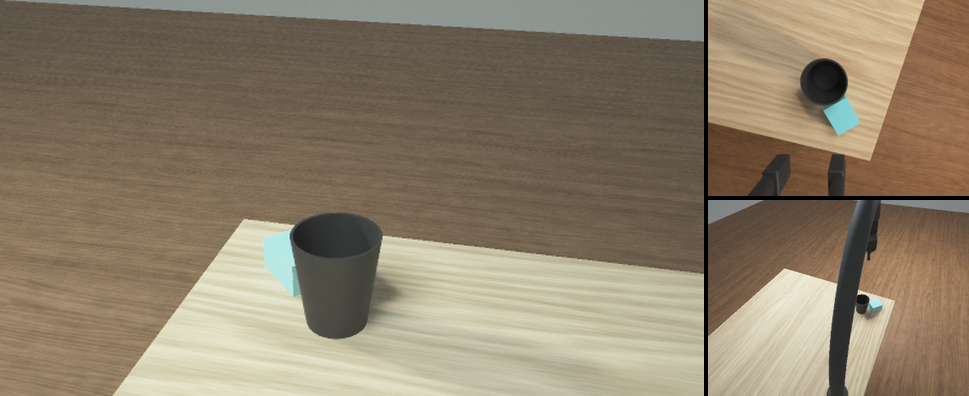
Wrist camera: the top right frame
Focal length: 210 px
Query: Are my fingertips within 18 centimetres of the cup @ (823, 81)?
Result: no
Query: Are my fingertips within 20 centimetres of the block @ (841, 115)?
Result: no
